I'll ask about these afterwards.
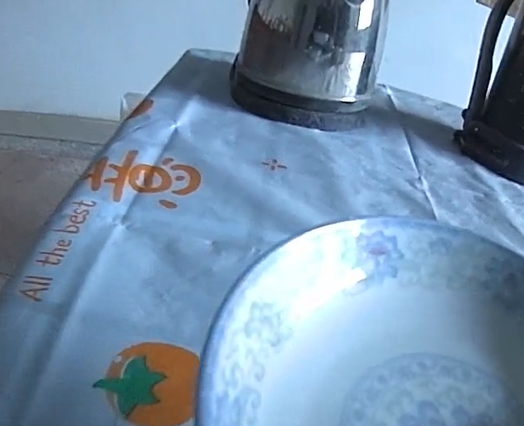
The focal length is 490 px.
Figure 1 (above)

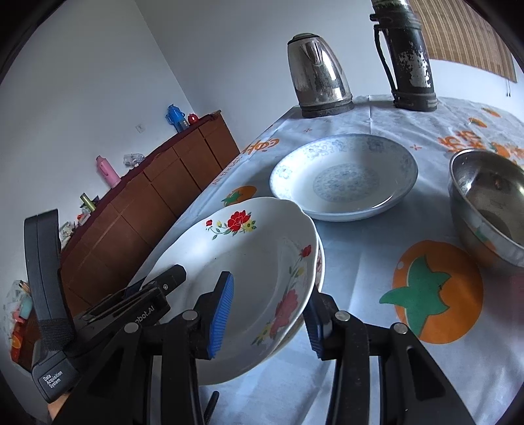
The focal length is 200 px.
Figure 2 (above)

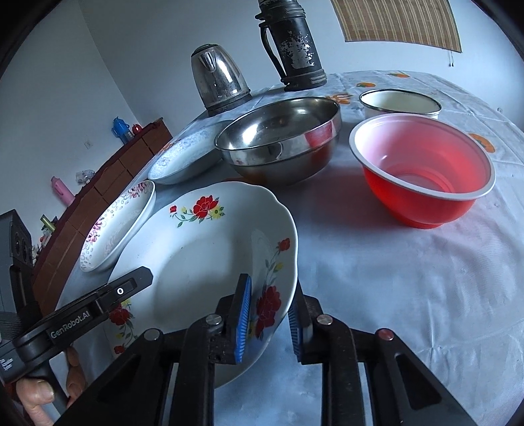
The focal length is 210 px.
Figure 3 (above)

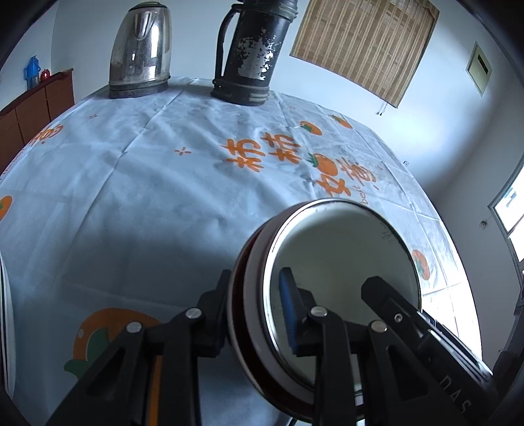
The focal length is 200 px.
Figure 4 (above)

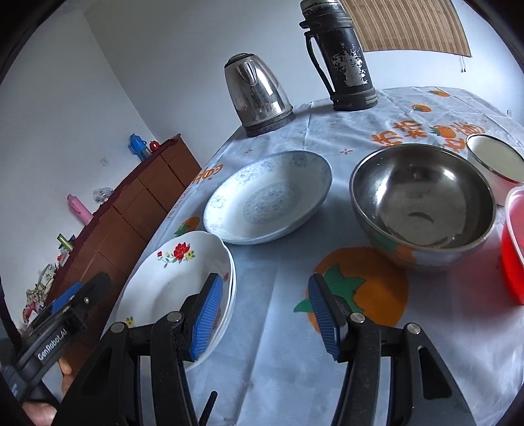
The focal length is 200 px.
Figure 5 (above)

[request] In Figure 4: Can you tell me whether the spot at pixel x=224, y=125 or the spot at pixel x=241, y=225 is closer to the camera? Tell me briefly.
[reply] Going with the spot at pixel x=241, y=225.
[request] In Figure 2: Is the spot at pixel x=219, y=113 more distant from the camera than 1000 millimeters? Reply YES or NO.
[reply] YES
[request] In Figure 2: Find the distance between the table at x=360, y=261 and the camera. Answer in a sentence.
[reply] I'd say 152 millimeters.
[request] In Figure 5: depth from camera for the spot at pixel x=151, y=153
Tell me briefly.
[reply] 2008 millimeters or so.
